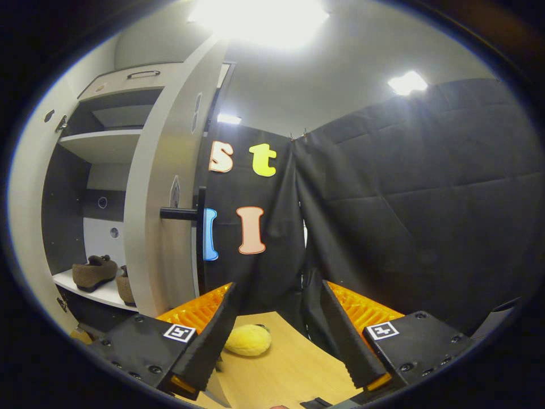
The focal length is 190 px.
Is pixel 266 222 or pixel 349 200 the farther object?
pixel 266 222

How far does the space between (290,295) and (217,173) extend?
1.001 metres

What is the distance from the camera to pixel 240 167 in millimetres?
1154

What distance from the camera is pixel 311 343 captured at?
0.570 meters

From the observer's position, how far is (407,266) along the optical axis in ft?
1.776

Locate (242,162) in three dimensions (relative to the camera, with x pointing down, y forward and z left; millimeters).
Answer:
(-314, 1168, 198)

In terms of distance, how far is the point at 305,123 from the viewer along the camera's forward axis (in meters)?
1.388

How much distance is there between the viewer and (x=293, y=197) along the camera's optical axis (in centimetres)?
122.8

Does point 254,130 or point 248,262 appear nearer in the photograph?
point 248,262

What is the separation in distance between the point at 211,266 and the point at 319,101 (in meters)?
1.652

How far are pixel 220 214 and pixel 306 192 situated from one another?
1.854ft

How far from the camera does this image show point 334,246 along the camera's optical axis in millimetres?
925

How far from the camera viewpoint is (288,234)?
1.148 meters

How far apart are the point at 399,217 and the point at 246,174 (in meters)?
0.927

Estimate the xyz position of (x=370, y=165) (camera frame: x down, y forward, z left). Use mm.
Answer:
(-222, 779, -475)

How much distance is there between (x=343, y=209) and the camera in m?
0.884

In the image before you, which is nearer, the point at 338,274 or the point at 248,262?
the point at 338,274
